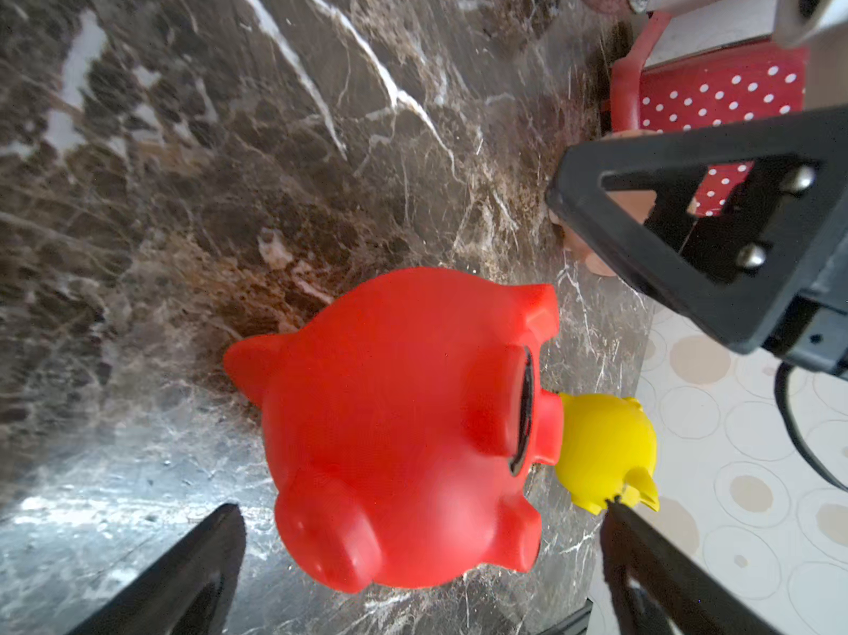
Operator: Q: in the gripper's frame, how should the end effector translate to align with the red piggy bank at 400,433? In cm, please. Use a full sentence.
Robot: Lining the jaws up with the red piggy bank at 400,433 requires a translation of 0.5 cm left and 2.1 cm up.
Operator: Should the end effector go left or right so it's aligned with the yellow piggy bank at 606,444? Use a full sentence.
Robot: To line up with the yellow piggy bank at 606,444, the gripper must shift right.
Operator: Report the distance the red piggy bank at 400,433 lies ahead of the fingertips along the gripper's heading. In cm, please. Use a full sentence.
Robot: The gripper's remaining advance to be level with the red piggy bank at 400,433 is 0.9 cm.
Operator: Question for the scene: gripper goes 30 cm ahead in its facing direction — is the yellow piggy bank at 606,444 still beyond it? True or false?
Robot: false
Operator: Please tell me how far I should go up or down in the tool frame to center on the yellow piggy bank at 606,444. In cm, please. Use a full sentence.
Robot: The gripper's vertical error to the yellow piggy bank at 606,444, expressed in its own frame, is 18.7 cm down.
